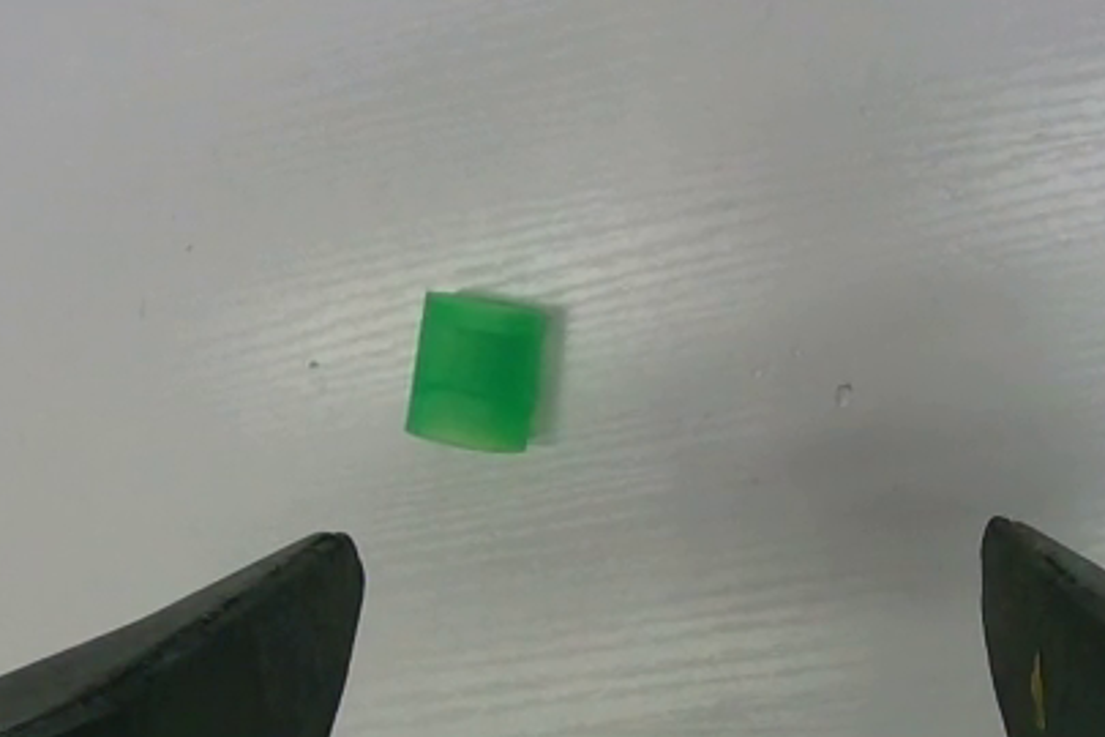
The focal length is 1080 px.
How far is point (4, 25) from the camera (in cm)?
25.1
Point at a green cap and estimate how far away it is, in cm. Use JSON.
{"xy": [476, 367], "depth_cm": 22.1}
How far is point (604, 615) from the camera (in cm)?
23.5
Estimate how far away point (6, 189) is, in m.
0.256
